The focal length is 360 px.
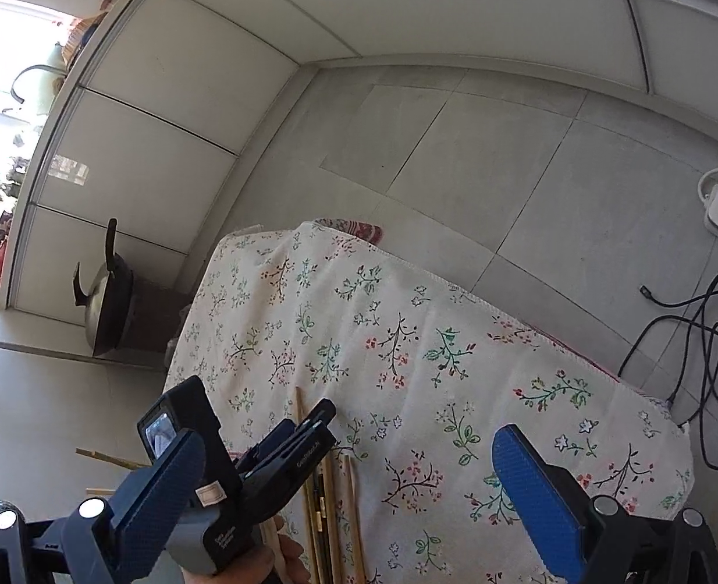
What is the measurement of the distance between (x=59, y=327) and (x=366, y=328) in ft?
4.198

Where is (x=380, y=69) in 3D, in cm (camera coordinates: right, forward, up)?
(6.7, 90.8, 65.8)

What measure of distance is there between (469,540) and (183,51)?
4.315 ft

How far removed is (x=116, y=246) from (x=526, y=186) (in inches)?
47.99

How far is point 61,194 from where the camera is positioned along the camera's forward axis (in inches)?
32.73

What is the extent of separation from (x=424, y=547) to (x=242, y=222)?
1147mm

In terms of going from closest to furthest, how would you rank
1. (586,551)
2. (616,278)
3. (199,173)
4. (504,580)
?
(586,551) < (504,580) < (616,278) < (199,173)

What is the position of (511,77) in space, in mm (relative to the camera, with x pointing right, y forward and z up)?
(313, 599, 455)

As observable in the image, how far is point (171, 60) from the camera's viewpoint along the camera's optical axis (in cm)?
84.7

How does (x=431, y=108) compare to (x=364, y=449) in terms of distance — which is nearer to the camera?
(x=364, y=449)

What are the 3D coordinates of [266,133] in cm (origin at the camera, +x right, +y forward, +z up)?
(-32.9, 118.5, 58.2)

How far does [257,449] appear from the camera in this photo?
30.0 centimetres

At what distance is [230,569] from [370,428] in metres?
0.162

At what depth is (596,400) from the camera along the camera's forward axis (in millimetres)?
180

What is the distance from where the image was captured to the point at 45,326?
2.994 feet

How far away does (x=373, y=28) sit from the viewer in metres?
0.653

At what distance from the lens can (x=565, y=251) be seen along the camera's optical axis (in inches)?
18.09

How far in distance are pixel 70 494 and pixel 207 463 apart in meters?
0.742

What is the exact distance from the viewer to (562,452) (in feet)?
0.581

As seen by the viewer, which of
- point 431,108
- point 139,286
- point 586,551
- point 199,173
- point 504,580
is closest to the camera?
point 586,551

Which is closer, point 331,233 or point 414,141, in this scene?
point 331,233

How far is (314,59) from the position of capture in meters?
1.000

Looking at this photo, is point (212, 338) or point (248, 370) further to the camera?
point (212, 338)
